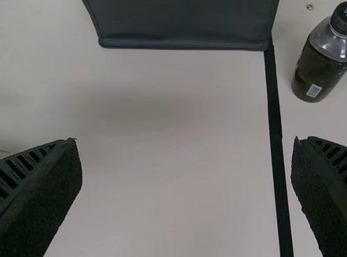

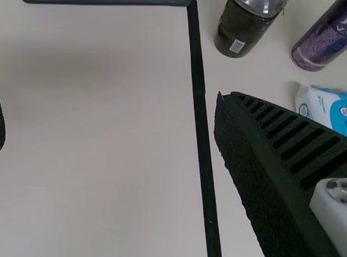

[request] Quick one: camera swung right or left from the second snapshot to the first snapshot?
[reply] Left.
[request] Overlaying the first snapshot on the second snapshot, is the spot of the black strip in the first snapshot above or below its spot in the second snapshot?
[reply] Below.
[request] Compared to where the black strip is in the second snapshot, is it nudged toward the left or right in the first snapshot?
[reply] Right.
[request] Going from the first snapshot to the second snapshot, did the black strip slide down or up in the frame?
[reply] Up.
